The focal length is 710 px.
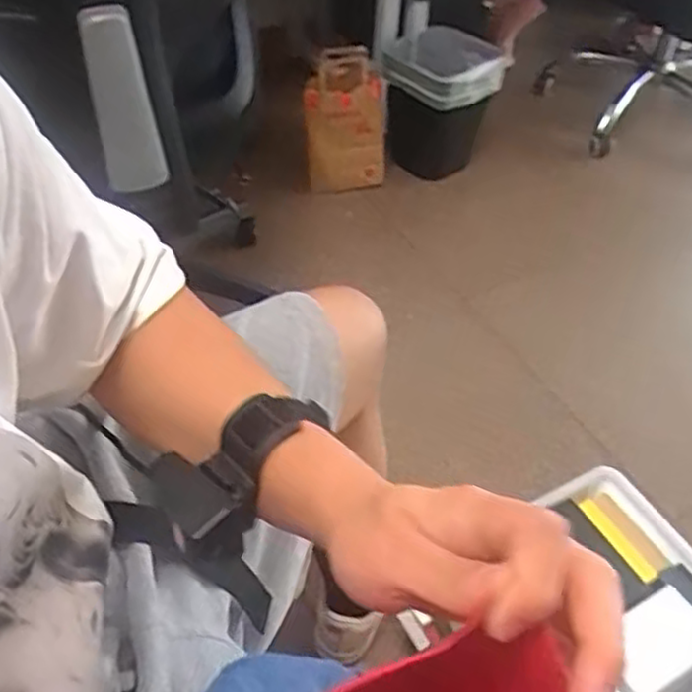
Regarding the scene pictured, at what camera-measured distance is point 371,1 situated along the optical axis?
6.444 ft

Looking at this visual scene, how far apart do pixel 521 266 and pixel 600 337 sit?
25.8cm

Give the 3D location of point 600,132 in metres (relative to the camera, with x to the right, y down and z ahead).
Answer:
(0.725, -0.608, 2.023)

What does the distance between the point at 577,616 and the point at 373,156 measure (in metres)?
1.62

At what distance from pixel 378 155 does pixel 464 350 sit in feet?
1.92

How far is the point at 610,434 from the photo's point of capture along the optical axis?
4.389 ft

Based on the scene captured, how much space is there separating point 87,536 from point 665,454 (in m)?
1.20

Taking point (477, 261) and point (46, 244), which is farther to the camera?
point (477, 261)

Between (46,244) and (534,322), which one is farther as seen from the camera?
(534,322)

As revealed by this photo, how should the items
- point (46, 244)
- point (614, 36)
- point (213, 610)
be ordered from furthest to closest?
point (614, 36), point (213, 610), point (46, 244)

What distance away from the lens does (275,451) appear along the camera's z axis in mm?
370

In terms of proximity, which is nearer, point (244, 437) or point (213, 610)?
point (244, 437)

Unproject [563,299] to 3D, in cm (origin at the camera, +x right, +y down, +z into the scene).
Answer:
(47.4, -10.2, 154.9)

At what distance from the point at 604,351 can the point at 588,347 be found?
0.03 m

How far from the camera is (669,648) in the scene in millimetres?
953

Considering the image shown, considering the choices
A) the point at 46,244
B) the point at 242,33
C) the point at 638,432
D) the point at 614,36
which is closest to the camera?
the point at 46,244

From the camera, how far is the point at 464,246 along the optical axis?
164.8 cm

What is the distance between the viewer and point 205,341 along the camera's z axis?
0.43 m

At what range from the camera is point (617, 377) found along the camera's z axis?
1.40m

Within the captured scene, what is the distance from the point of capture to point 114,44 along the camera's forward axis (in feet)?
2.94

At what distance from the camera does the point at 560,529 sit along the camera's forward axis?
24.9 centimetres

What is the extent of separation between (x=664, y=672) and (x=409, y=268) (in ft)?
3.26

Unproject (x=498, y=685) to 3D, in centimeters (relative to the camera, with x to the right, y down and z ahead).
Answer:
(5.9, 13.2, 27.7)
